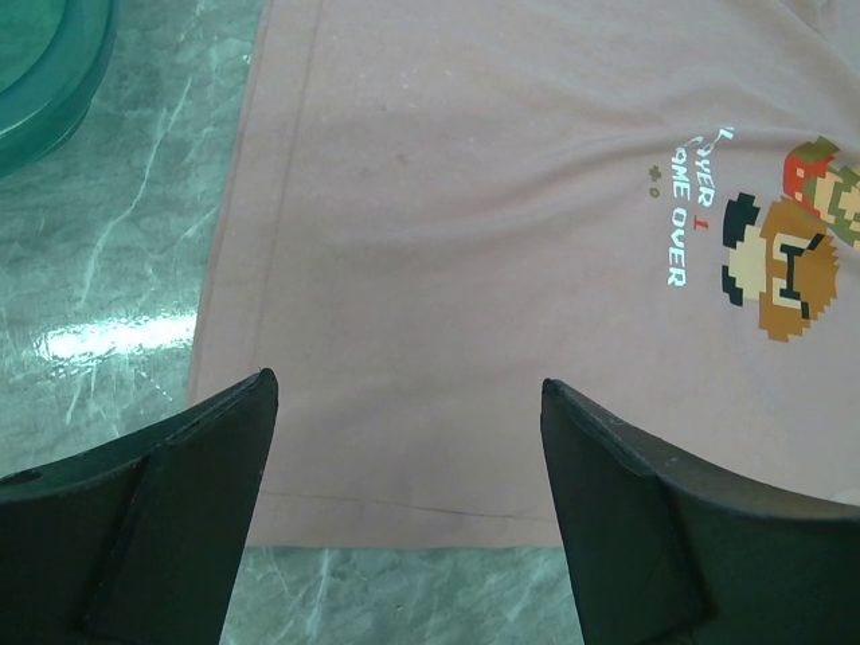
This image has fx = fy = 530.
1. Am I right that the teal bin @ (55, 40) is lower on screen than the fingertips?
no
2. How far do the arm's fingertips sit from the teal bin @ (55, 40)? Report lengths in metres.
0.18
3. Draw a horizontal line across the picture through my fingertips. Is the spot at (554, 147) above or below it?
above
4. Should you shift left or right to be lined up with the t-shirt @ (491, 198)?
right
